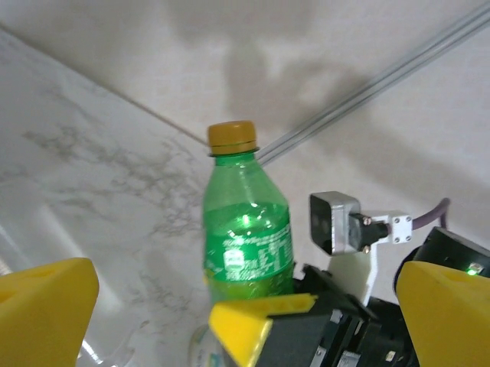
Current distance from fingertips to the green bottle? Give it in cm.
8.1 centimetres
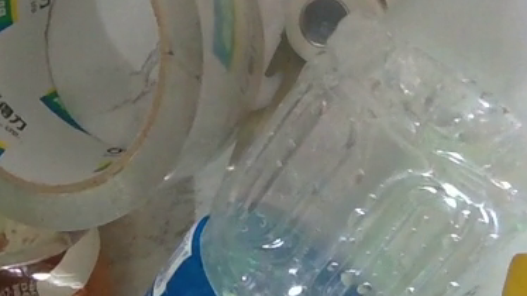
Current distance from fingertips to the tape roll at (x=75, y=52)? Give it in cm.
13.8 centimetres
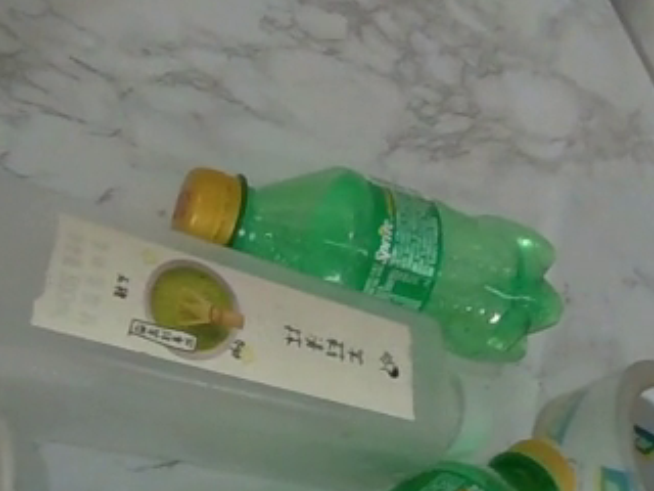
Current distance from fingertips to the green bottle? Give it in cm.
19.7 centimetres
